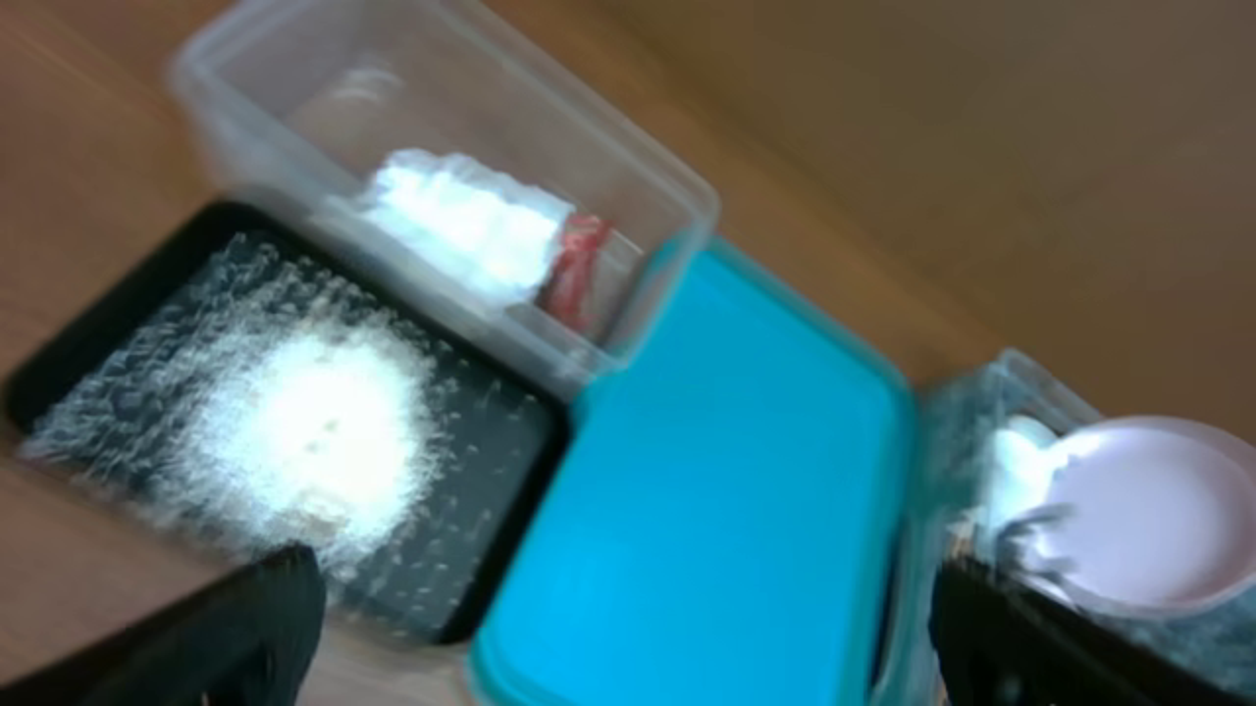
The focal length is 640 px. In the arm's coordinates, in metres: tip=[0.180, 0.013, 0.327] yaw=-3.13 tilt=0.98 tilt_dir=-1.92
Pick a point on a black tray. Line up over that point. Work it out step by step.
Black tray: at (507, 430)
Going straight down, the gripper lands at: (353, 625)
Gap right in the picture ≈ 0.080 m
Gap up in the picture ≈ 0.131 m
Picture right, in the arm's axes = (cos(yaw), sin(yaw)) = (cos(-3.13), sin(-3.13)) = (-1.000, -0.012)
Picture up, in the arm's axes = (-sin(yaw), cos(yaw)) = (0.012, -1.000)
Move = gap right × picture right + gap up × picture up = 0.080 × (-1.000, -0.012) + 0.131 × (0.012, -1.000) = (-0.078, -0.132) m
Goal = tip + move = (0.180, 0.013) + (-0.078, -0.132) = (0.102, -0.119) m
Length of the move = √((-0.078)² + (-0.132)²) = 0.153 m
Lined up already (within 0.02 m)? 0.153 ≥ 0.02, so no
